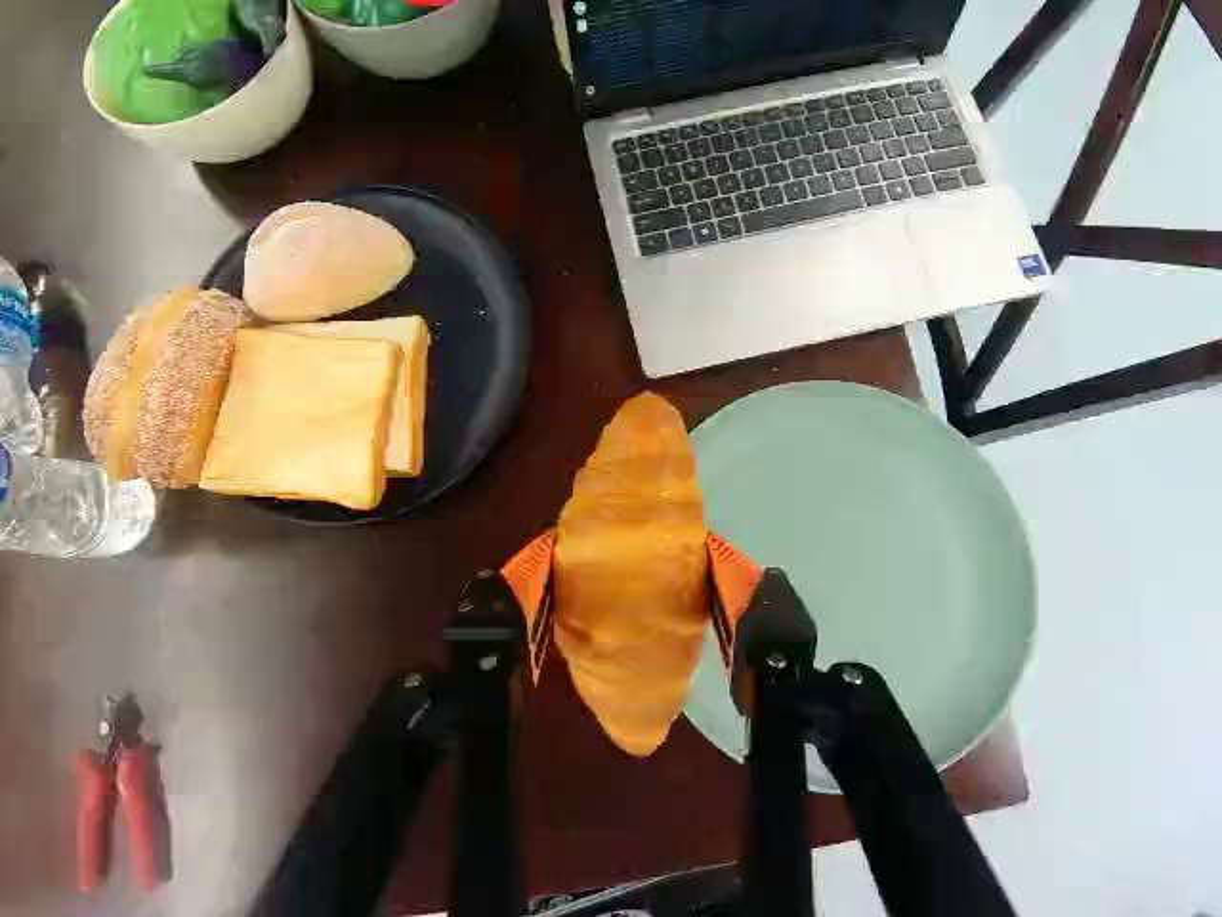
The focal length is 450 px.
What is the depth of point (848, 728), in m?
0.110
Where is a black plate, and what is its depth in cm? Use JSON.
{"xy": [464, 287], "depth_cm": 33.2}
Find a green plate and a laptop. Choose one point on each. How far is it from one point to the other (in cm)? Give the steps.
Green plate: pixel (837, 482), depth: about 30.3 cm
Laptop: pixel (804, 190), depth: about 33.3 cm
Offset across the image: about 21.6 cm
Depth offset = 33.3 - 30.3 = 3.0 cm
Straight-line distance = sqrt(offset across the image^2 + depth offset^2) = sqrt(21.6^2 + 3.0^2) = 21.8 cm
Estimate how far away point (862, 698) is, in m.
0.113
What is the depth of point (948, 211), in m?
0.329
